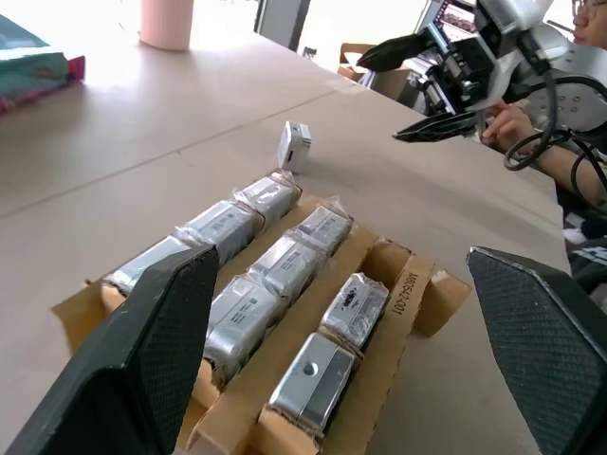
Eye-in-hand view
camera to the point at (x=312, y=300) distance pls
7.8 in
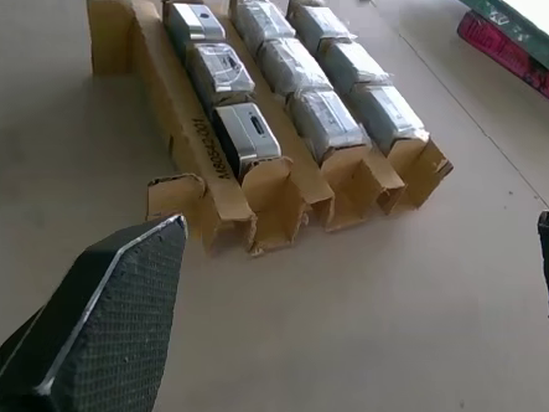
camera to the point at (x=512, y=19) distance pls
15.7 in
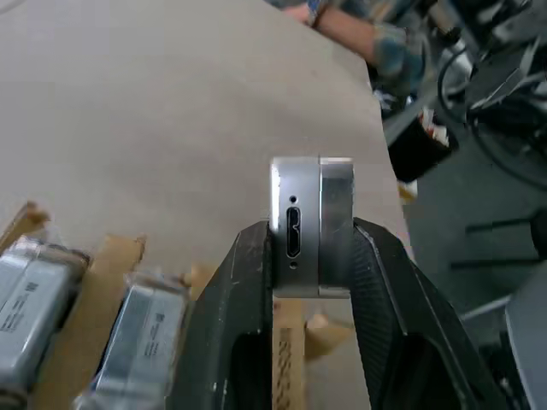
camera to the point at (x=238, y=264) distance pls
2.9 in
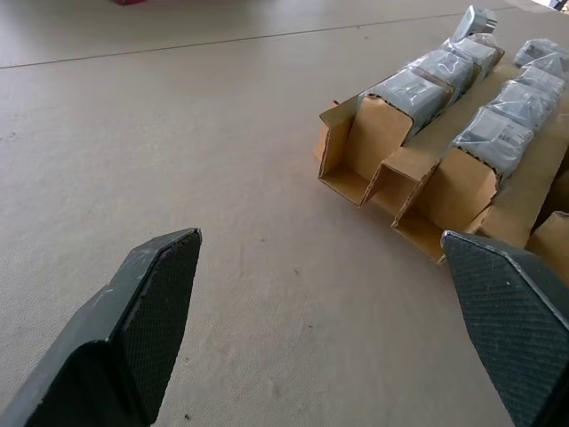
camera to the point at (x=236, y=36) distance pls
10.4 in
